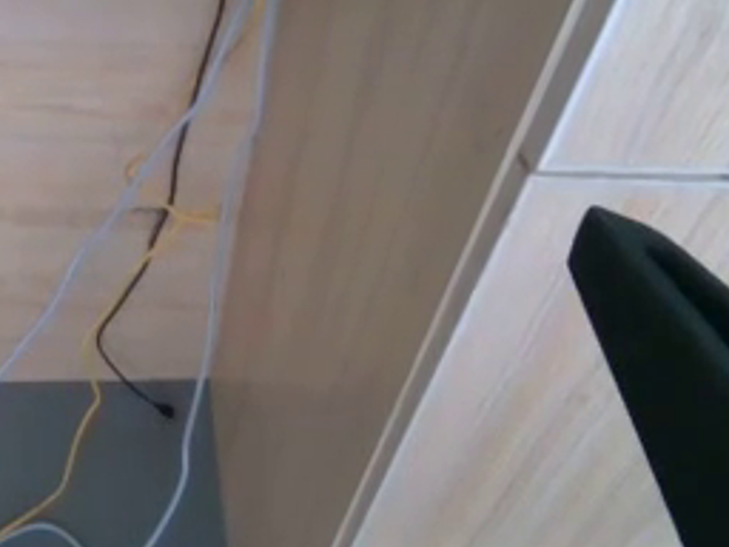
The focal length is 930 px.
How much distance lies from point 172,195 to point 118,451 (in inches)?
14.01

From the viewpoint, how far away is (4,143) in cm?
95.4

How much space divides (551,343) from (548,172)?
0.13 meters

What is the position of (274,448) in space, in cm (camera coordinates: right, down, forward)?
(-8.5, 16.6, 91.2)

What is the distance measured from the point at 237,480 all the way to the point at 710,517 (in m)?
1.02

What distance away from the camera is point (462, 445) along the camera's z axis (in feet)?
2.02

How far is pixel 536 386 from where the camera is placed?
1.900ft

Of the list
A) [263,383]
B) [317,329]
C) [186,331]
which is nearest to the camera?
[317,329]

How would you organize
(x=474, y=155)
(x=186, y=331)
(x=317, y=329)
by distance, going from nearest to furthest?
(x=474, y=155) < (x=317, y=329) < (x=186, y=331)

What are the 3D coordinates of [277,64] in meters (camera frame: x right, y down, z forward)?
(-0.080, -0.192, 0.891)

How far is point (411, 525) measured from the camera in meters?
0.68

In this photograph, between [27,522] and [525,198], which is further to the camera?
[27,522]

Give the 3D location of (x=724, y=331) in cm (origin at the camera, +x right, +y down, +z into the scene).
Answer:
(3.9, 0.7, 12.0)

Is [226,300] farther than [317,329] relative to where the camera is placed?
Yes

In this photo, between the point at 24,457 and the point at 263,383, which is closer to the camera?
the point at 263,383

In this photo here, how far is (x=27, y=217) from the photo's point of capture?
1.03 m

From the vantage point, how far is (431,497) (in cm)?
65.7

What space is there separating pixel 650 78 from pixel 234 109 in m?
0.61

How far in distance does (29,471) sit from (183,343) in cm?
25.3

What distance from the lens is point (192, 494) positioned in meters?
1.18

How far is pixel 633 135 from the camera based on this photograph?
44.6 centimetres

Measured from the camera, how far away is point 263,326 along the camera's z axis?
952mm

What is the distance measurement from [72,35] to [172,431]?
1.800 ft
